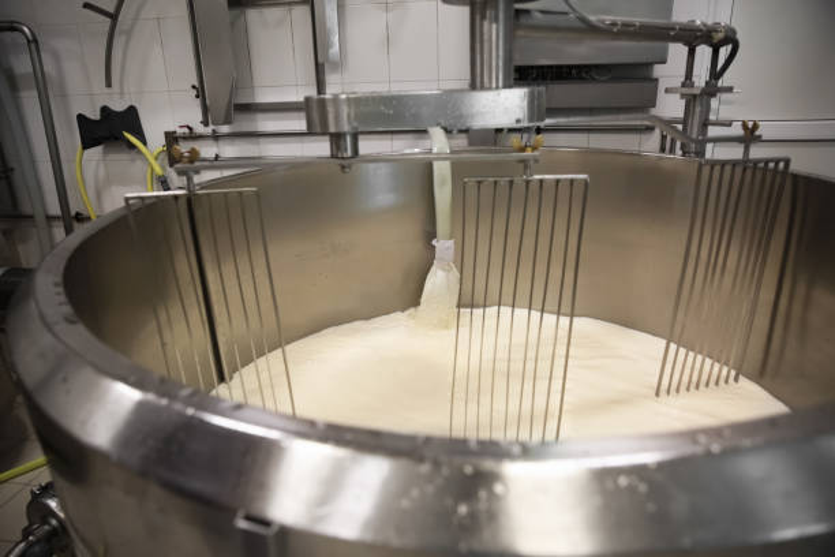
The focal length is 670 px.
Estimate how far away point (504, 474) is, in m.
0.756
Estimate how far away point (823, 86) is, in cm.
238.2
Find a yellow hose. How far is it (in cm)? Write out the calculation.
Position in the image: (82, 182)
Endpoints: (78, 146), (90, 217)
Size in the image = √((90 - 78)² + (217 - 146)²) = 72 px
Real size ≈ 30.1 cm
Distance = focal length · real size / size in the image = 670 · 30.1 / 72 = 280.1 cm
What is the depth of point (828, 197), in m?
1.543
